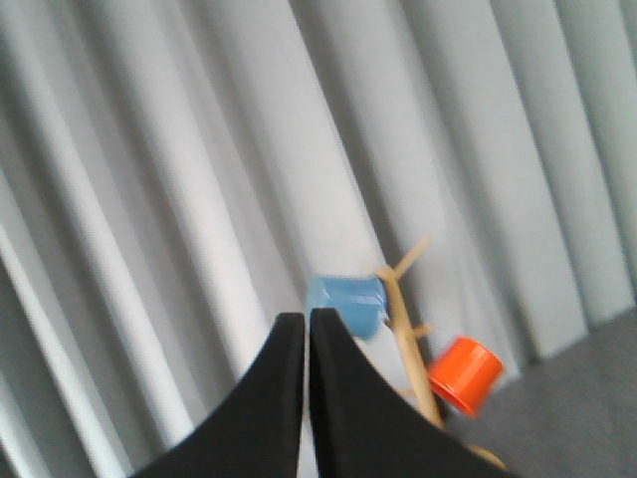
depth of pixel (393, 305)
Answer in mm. roughly 542mm
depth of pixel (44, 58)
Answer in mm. roughly 543mm
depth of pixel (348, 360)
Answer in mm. roughly 87mm
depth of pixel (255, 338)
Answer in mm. roughly 596mm
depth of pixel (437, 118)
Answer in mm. roughly 673mm
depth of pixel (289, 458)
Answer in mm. roughly 63mm
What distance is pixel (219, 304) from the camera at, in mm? roughly 602mm
